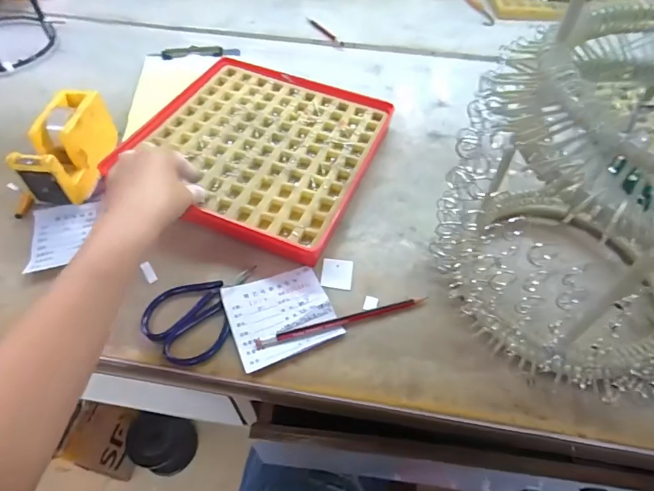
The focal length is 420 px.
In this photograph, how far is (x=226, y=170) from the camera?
0.488m

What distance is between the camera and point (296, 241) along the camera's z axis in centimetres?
43.4

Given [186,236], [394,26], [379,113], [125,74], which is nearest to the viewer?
[186,236]

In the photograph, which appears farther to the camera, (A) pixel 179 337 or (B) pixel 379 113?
(B) pixel 379 113

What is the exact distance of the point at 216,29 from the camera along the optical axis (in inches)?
28.91

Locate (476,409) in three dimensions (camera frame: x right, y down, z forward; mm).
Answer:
(128, 140, 353)

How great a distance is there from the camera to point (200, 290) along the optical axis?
16.19 inches

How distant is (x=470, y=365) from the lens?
37.3 cm

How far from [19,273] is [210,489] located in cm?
88.0

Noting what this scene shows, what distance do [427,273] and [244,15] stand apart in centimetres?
60.4

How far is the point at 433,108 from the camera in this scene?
59.0 cm

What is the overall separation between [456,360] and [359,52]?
522 mm

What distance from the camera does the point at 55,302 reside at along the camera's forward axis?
284 mm

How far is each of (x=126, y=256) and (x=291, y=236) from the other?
0.534ft

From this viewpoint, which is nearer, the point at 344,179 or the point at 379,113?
the point at 344,179

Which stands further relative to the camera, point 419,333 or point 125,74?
point 125,74

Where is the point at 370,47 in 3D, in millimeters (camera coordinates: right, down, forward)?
(71, -324, 678)

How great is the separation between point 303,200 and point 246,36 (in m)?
0.409

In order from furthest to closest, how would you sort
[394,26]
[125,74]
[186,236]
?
[394,26] → [125,74] → [186,236]

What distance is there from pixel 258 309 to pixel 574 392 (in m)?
0.287

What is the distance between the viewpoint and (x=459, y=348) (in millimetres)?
383

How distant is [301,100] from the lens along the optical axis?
0.570m

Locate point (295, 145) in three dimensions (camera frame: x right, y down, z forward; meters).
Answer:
(-0.040, -0.124, 0.519)
